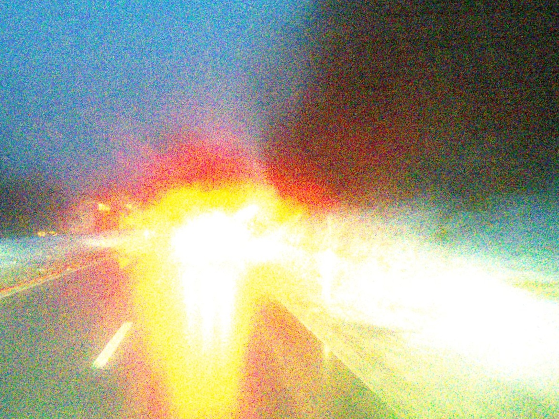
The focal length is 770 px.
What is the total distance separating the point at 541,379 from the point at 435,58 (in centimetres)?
1332

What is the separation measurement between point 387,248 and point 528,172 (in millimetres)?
4180

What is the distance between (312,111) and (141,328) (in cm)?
2770

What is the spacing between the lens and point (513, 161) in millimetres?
16233

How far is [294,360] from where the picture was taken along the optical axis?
8.85 metres

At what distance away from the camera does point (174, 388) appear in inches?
286

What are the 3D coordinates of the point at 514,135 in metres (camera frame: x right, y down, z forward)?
(5.21, -1.57, 17.75)

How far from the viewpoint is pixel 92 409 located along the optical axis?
20.6 ft

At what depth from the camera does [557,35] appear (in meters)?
14.3

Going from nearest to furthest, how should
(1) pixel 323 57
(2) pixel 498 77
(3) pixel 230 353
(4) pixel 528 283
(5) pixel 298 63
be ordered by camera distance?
(3) pixel 230 353 < (4) pixel 528 283 < (2) pixel 498 77 < (1) pixel 323 57 < (5) pixel 298 63

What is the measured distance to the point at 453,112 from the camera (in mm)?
18968

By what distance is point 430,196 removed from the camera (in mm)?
19657

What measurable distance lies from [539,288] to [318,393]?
163 inches

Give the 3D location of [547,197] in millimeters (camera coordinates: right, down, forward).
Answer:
(4620, -191, 13817)

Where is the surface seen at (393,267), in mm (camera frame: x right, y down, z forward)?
(2448, 1194, 16910)

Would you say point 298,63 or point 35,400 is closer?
point 35,400

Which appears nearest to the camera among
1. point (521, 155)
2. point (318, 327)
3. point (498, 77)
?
point (318, 327)

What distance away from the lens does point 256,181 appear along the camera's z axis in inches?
2557

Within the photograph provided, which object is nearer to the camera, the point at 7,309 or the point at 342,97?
the point at 7,309

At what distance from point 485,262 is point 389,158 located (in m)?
12.9

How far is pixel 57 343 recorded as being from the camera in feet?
31.5

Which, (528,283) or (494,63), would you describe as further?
(494,63)

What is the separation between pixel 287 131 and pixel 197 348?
40.9 metres
